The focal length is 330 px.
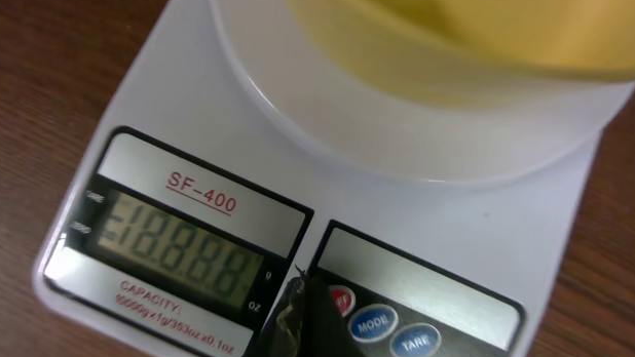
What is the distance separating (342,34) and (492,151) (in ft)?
0.180

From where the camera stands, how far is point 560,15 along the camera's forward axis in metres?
0.096

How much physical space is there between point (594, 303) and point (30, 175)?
8.60 inches

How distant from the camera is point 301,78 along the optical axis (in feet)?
0.316

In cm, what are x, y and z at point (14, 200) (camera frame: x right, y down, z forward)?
(-11.1, 0.8, 11.9)

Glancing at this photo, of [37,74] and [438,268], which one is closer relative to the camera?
[438,268]

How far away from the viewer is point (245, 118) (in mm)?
106

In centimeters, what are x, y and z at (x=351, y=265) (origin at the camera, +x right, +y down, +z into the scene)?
(1.1, 2.7, 10.4)

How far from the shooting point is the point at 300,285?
0.287 feet

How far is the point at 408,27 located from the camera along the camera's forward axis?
94 millimetres

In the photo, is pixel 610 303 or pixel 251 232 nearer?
pixel 251 232

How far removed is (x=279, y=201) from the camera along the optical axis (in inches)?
4.09

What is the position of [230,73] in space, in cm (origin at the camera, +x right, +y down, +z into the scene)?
(-2.8, -3.4, 10.7)

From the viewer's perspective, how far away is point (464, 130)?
0.095 meters

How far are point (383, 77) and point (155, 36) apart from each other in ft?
0.250

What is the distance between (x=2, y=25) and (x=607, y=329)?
26.2 cm

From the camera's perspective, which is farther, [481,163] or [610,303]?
[610,303]

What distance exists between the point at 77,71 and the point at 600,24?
0.173m

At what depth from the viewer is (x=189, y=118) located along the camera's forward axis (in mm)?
105

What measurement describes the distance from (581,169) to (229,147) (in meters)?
0.116

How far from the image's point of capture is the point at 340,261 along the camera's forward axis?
104 millimetres
